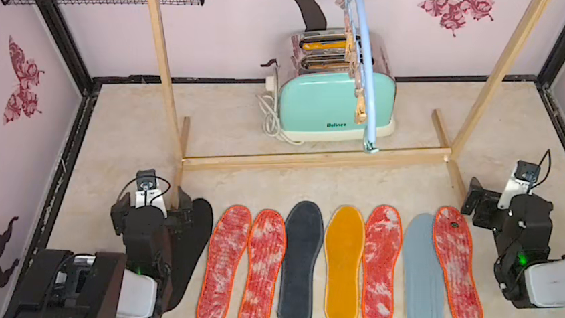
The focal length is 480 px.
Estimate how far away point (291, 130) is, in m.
1.070
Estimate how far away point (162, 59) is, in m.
0.797
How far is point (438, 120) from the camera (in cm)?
113.4
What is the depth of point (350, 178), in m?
1.056
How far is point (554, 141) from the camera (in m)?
1.126
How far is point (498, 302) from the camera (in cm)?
88.0
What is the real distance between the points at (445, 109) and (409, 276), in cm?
45.4
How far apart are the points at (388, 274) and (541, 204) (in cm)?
30.4
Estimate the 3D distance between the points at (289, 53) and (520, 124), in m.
0.569
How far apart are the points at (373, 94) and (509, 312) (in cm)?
52.9
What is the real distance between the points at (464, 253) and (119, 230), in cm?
64.7
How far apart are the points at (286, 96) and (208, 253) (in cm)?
34.8
